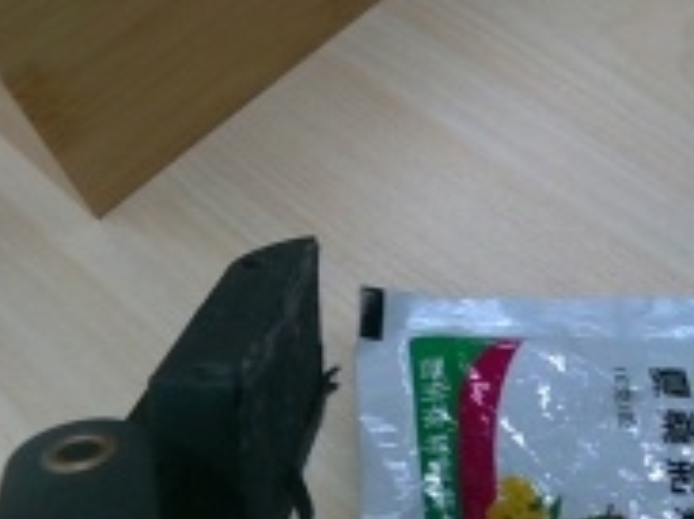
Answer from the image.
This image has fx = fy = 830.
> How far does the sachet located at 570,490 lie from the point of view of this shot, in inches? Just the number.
5.3
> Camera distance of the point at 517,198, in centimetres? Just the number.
18.5
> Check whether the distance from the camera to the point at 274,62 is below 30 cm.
yep
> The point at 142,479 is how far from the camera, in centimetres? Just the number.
6.6
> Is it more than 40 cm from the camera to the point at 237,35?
nope
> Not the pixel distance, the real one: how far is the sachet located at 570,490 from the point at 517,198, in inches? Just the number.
2.8
